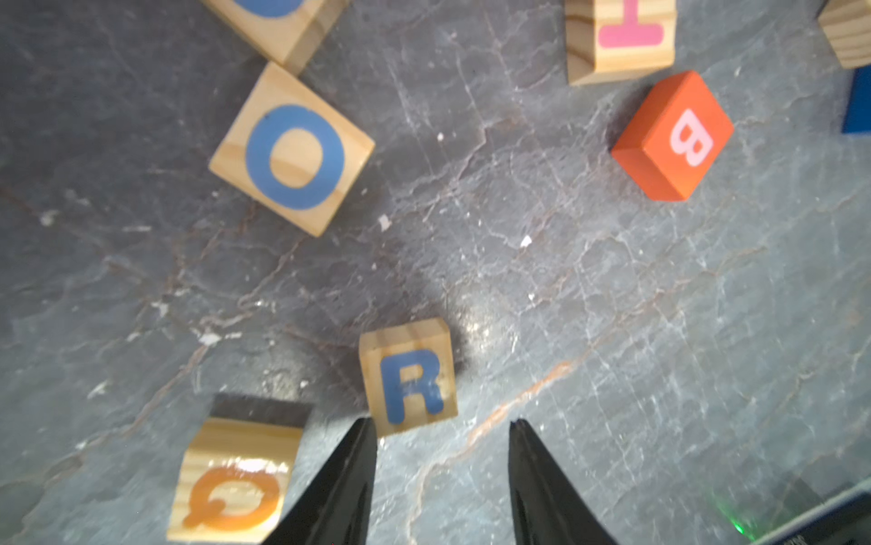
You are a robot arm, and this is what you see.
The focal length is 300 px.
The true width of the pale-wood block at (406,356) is 0.028 m.
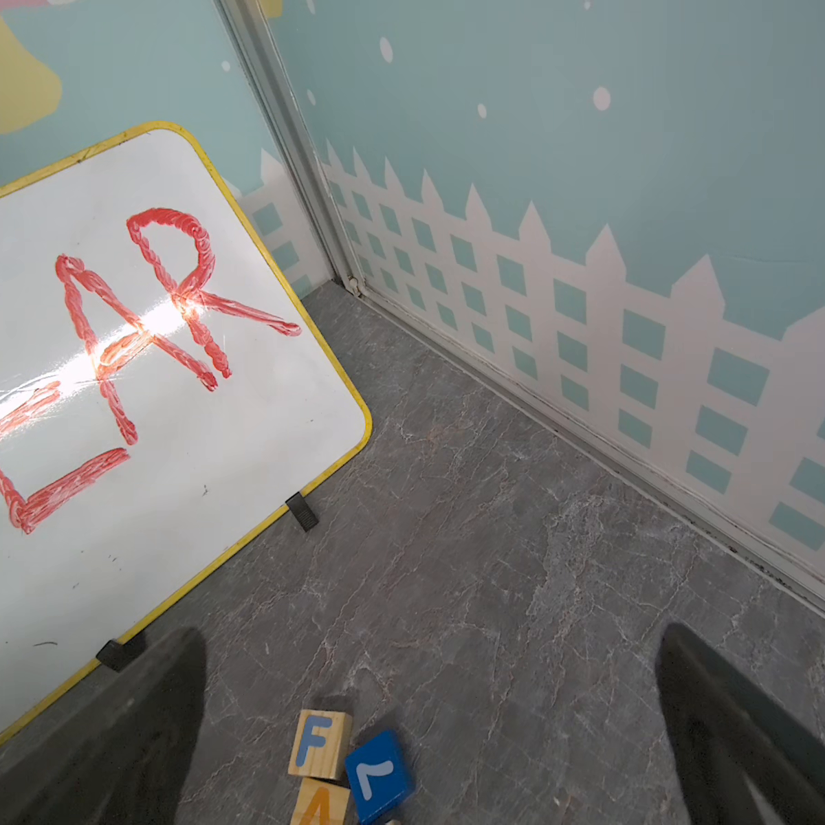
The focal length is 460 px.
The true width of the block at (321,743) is 0.033 m.
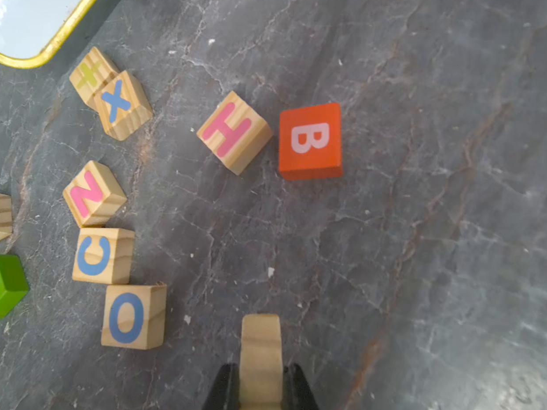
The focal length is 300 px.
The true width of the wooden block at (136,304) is 0.033 m.
